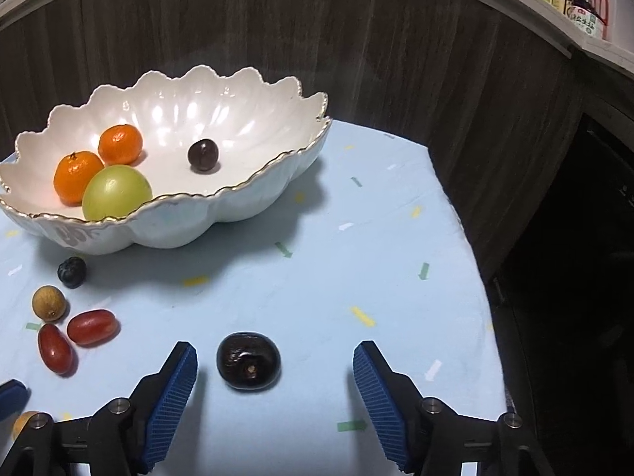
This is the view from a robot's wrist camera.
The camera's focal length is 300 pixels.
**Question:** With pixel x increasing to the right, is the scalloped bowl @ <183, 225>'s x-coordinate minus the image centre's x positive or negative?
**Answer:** Negative.

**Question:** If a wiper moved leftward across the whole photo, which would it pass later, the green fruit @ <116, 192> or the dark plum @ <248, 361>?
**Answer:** The green fruit.

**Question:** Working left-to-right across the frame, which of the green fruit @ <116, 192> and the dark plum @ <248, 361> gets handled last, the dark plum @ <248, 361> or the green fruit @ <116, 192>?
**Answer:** The dark plum.

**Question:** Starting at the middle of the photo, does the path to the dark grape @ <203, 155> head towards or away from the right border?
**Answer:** Away from.

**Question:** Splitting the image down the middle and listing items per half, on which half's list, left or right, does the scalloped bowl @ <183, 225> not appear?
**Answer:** Right.

